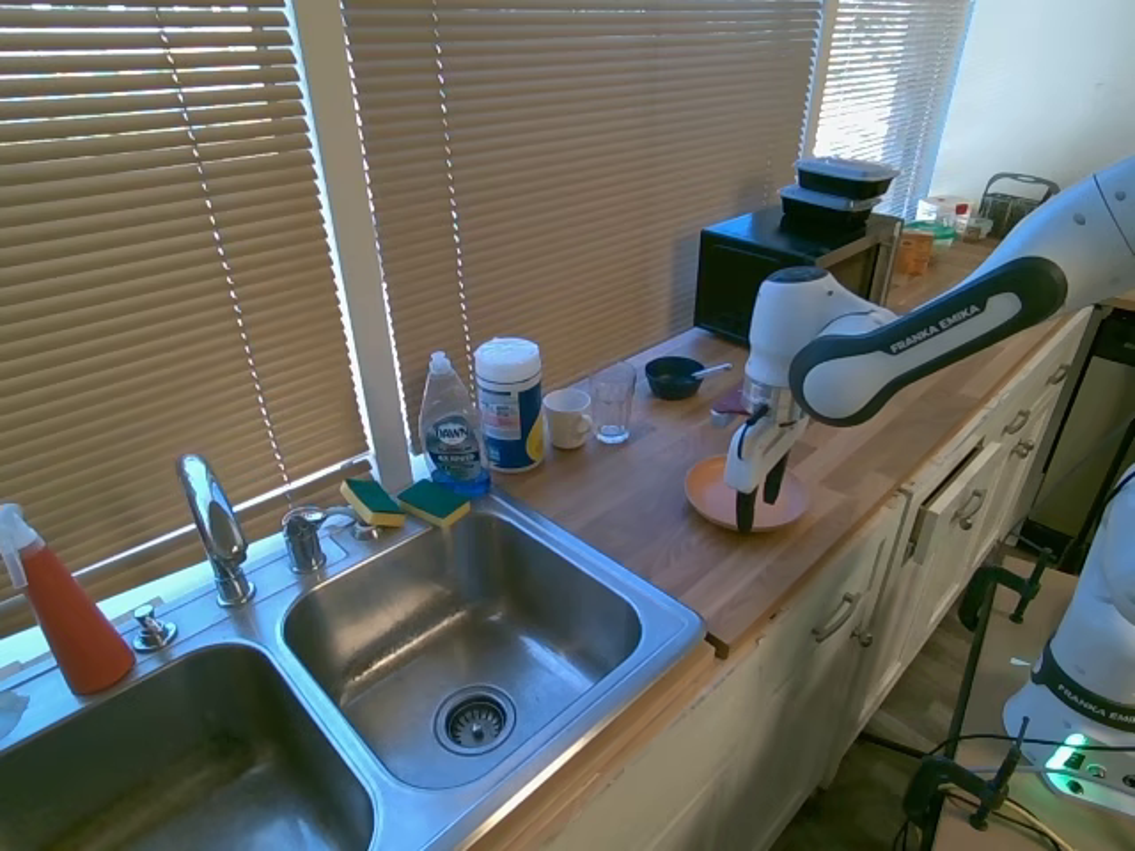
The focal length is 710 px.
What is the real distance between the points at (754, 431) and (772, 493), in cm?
19.5
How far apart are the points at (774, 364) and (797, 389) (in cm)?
9.2
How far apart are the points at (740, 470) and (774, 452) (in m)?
0.075
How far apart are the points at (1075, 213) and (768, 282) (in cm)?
29.4
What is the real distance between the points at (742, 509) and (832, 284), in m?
0.312
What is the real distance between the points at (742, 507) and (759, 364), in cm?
20.1
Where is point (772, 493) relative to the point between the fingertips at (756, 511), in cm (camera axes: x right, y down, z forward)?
2.8, -2.3, 2.0
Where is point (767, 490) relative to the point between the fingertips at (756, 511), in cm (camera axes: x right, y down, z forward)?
2.1, -2.8, 2.4
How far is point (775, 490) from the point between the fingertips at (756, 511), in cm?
4.5
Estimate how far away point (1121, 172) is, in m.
0.611
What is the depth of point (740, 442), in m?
0.846
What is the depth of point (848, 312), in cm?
80.1
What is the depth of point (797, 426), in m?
0.963
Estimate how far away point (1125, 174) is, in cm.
60.7
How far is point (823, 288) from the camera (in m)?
0.802
